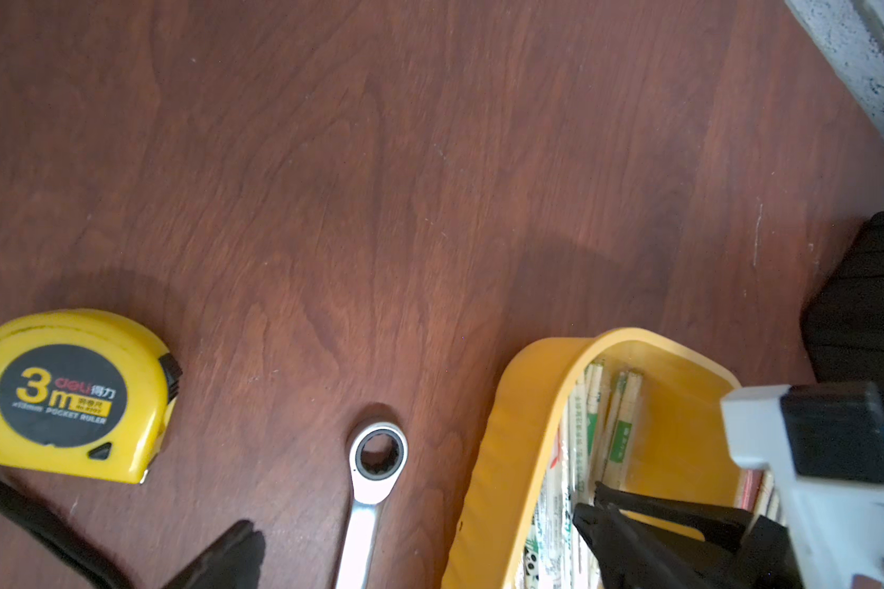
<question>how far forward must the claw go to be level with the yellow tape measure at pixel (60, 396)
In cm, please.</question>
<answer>About 3.5 cm along the axis.</answer>
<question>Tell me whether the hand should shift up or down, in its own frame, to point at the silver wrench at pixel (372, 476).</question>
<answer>In the gripper frame, pointing straight at the silver wrench at pixel (372, 476) requires the gripper to move down.</answer>
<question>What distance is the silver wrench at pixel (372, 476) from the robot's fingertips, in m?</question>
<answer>Around 0.097 m, I'd say.</answer>
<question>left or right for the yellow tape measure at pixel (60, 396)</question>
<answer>It's left for the yellow tape measure at pixel (60, 396).</answer>
